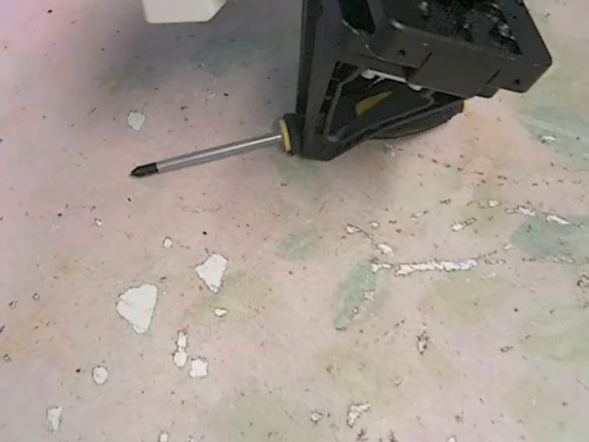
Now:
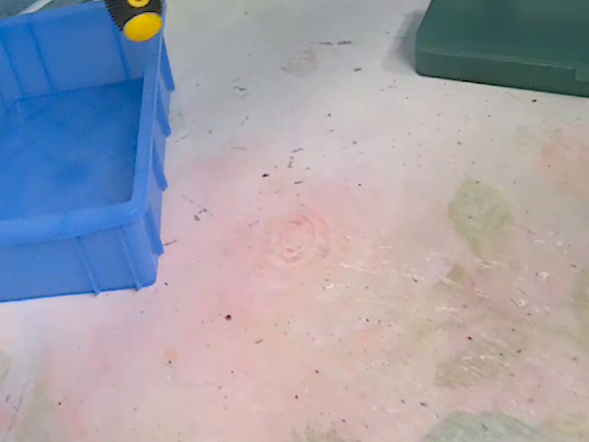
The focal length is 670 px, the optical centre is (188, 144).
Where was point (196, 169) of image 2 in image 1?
out of view
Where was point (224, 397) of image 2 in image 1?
[49, 59]
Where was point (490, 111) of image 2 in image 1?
out of view
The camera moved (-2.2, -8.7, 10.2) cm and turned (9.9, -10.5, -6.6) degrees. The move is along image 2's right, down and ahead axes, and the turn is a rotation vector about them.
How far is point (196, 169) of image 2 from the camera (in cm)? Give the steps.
Match in image 1: out of view, so can't triangulate
Depth ≈ 40.0 cm
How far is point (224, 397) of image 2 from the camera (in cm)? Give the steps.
Match in image 1: (49, 59)
Lens distortion: small, but non-square pixels can throw off triangulation
Depth ≈ 29.6 cm
